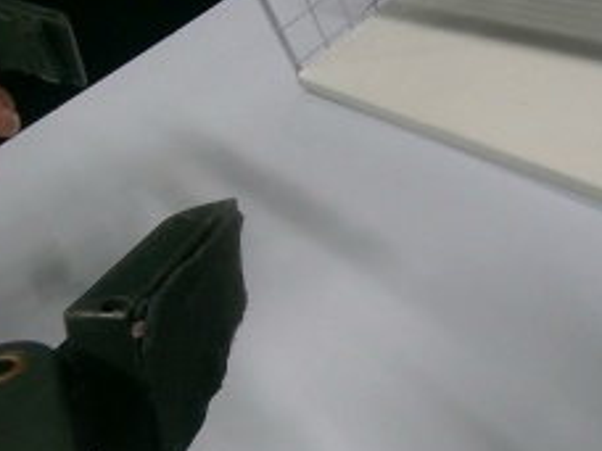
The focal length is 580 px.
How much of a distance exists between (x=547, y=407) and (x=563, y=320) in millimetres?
36

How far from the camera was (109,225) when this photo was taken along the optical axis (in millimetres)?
384

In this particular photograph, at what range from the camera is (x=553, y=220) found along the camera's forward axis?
244 mm

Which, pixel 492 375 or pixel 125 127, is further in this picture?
pixel 125 127

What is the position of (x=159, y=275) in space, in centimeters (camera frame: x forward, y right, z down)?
(7.4, -1.7, 0.6)

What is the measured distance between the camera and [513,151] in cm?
26.3

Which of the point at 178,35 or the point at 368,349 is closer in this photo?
the point at 368,349

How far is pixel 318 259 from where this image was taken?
0.288 metres

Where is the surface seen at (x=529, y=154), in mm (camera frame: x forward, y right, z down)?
(256, 107, -33)

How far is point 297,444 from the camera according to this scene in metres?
0.227

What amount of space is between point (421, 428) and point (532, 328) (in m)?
0.058

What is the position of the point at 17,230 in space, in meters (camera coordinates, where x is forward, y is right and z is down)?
(0.426, -0.191, 0.003)

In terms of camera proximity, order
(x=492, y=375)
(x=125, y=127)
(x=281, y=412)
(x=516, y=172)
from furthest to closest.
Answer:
(x=125, y=127) → (x=516, y=172) → (x=281, y=412) → (x=492, y=375)

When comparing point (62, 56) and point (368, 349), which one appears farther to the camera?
point (368, 349)

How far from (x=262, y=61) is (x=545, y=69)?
0.765 ft

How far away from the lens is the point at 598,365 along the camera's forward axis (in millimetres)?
194

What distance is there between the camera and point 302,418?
0.234 metres

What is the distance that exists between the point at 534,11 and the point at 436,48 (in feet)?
0.209

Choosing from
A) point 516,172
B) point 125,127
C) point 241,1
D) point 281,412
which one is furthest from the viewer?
point 241,1

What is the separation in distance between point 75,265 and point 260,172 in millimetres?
124

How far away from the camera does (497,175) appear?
0.275 m

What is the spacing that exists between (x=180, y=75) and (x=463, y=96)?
0.275 meters

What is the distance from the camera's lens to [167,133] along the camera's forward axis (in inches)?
17.22
